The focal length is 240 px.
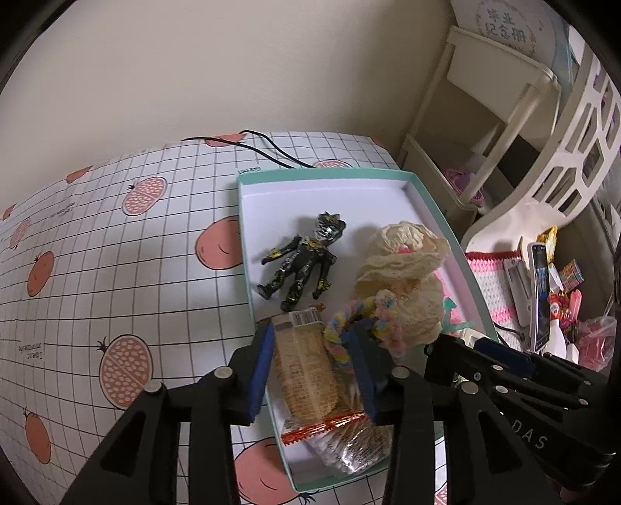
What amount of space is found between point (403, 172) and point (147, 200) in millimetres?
334

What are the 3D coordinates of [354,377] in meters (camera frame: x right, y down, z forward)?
(0.031, 0.075, 0.148)

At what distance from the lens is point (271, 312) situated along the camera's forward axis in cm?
19.9

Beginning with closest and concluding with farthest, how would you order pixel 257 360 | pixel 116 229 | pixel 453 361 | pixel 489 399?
1. pixel 489 399
2. pixel 257 360
3. pixel 453 361
4. pixel 116 229

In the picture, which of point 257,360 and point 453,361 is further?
point 453,361

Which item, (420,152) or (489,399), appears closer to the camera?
(489,399)

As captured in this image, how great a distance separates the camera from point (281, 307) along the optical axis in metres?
0.191

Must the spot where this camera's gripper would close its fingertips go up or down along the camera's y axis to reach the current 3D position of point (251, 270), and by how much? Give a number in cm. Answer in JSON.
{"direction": "up", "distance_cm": 3.1}

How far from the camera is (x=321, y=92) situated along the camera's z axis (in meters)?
0.330

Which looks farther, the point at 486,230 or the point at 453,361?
the point at 486,230

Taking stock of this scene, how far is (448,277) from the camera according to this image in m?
0.246

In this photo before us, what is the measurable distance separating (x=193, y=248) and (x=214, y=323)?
83 millimetres

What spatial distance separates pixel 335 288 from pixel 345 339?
0.249 feet

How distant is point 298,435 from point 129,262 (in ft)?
0.742

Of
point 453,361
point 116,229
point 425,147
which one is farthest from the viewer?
point 425,147

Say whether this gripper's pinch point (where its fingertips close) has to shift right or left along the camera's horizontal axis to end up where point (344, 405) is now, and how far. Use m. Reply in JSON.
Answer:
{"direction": "right", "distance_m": 0.023}

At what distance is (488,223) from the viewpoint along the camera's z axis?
0.226 m

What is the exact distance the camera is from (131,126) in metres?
0.273

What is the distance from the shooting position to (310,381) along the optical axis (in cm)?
14.1

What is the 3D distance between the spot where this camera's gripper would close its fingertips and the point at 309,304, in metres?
0.077

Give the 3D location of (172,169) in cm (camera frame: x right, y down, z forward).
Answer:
(-19.0, -13.6, 27.4)

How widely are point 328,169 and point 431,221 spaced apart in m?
0.143

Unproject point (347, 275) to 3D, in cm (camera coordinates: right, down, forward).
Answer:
(3.7, 0.8, 22.8)

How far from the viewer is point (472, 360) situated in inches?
4.54

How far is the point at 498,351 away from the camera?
0.419 feet

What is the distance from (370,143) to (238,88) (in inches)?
9.77

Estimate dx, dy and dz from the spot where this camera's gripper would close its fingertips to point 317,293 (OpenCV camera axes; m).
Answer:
(0.007, -0.014, 0.061)
